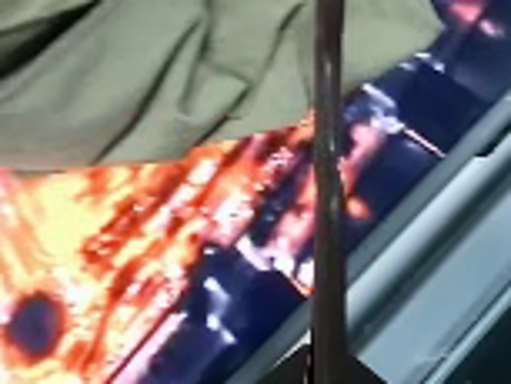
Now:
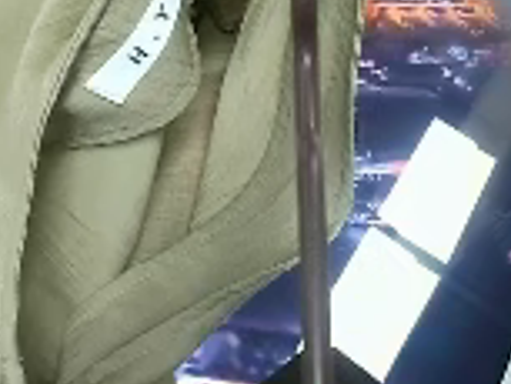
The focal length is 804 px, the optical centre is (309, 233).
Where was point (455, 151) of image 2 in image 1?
out of view
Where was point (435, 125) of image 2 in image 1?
out of view
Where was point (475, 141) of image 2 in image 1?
out of view
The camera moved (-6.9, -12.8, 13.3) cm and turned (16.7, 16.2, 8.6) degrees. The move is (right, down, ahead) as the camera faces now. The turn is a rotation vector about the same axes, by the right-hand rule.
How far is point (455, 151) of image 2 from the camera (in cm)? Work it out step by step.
Same point in image 1: out of view, so can't triangulate
Depth ≈ 47.6 cm
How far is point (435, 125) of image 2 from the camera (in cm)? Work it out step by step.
Same point in image 1: out of view, so can't triangulate
Depth ≈ 48.2 cm
